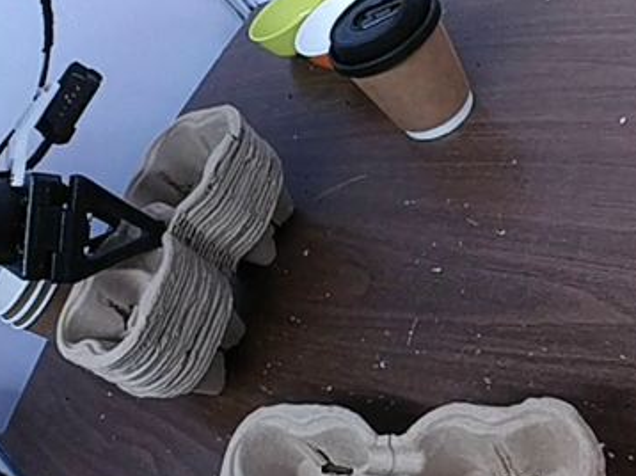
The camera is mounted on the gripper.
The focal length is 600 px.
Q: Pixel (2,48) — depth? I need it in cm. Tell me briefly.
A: It's roughly 67.5 centimeters from the lens.
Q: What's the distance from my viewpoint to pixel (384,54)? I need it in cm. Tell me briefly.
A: That's 39.0 centimeters.
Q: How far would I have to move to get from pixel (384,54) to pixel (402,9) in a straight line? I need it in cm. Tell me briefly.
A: approx 3.3 centimeters
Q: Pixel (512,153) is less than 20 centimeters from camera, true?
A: Nope
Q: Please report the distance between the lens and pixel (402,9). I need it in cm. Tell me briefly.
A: 38.2 centimeters, roughly.
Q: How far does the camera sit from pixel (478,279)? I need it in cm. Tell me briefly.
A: The camera is 35.6 centimeters from pixel (478,279).
